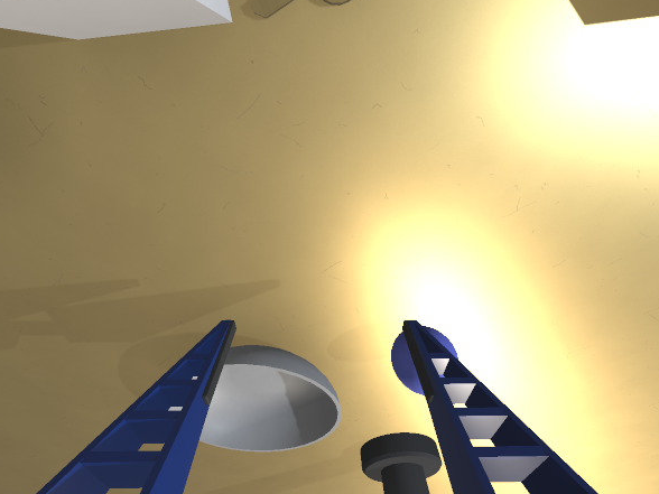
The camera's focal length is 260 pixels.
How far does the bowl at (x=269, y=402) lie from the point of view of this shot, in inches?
About 9.2 inches
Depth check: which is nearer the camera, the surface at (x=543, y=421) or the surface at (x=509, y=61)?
The surface at (x=509, y=61)
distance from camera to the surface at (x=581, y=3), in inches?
About 3.6 inches
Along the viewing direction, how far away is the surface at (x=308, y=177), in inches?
About 5.0 inches
